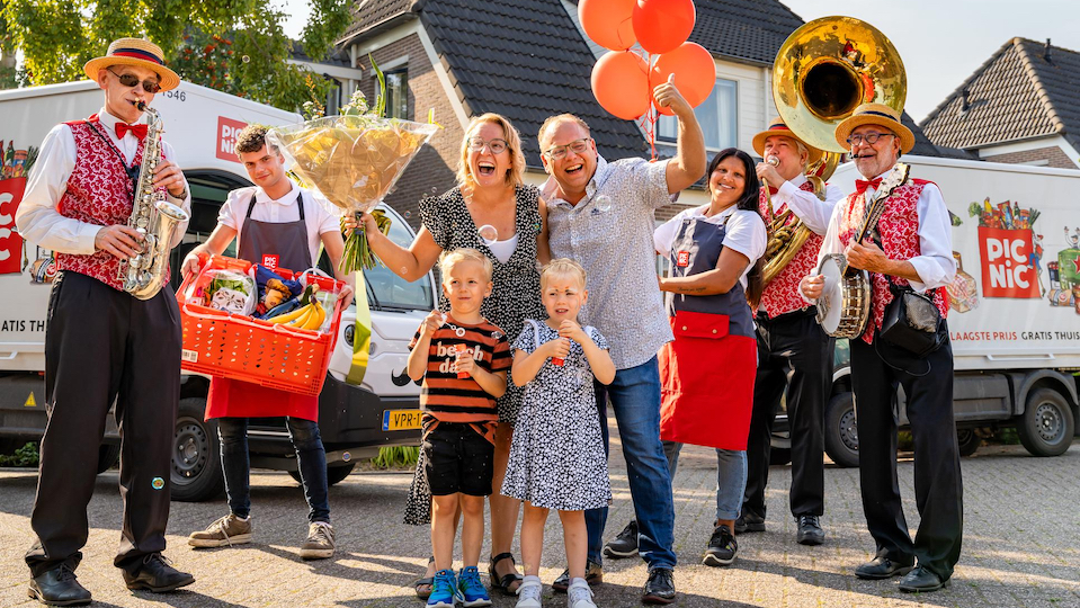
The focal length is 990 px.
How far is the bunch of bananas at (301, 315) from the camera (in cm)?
491.8
